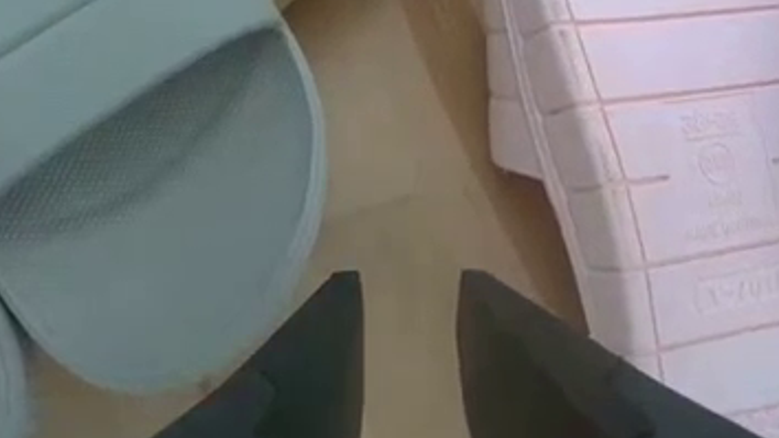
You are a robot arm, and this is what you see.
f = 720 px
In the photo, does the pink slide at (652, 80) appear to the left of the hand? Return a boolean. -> False
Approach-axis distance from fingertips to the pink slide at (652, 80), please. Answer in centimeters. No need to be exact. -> Approximately 13 cm
